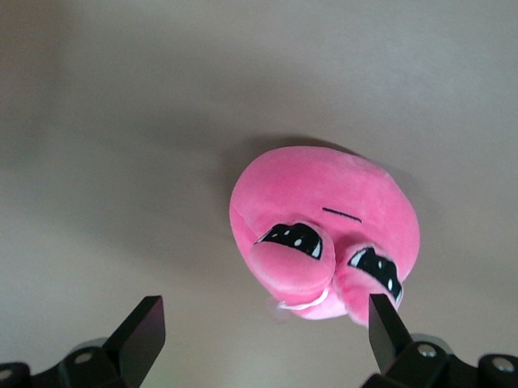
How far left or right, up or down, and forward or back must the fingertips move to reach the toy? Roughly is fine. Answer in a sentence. The three-part move needed to put the fingertips on the toy is 2 inches to the right, 0 inches up and 4 inches forward.
